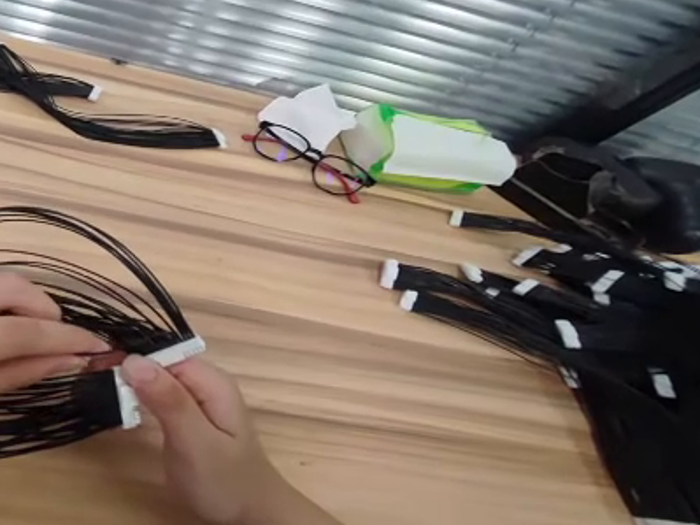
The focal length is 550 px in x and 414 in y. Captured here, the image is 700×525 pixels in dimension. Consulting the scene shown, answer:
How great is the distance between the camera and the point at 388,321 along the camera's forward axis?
48.6cm

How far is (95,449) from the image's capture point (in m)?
0.294

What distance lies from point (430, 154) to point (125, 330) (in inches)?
17.16

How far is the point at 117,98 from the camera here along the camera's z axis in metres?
0.471

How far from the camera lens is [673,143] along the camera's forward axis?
961mm

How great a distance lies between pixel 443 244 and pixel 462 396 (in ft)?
0.611

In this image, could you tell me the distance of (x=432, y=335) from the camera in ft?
1.649

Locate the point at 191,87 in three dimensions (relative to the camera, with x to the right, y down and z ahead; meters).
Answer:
(-0.147, -0.237, 0.543)

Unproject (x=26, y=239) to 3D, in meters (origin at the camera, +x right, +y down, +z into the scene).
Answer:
(-0.134, -0.010, 0.215)

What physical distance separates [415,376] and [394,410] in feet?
0.136

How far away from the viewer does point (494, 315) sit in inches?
21.88

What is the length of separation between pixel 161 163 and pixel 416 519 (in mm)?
357

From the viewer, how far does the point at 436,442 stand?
0.439 meters

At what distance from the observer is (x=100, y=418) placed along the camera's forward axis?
0.220m

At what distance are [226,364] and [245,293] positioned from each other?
0.074 metres

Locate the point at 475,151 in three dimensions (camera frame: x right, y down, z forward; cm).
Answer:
(11.1, -14.4, 61.8)

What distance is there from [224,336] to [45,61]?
1.229ft

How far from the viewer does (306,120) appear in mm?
570
